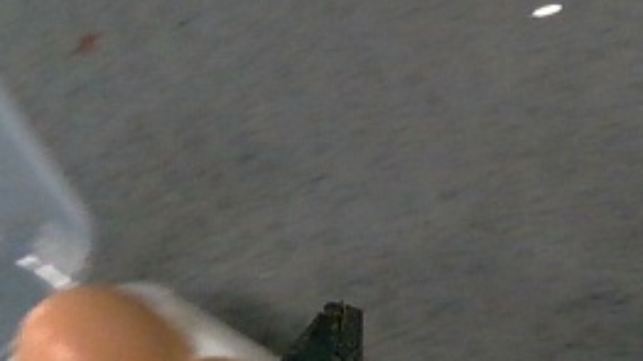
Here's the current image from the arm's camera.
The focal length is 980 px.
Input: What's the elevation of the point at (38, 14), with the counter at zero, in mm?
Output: It's 0 millimetres up.
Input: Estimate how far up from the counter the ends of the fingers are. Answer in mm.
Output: The tips are 155 millimetres up.
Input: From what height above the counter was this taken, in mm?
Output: The camera is at 240 millimetres.
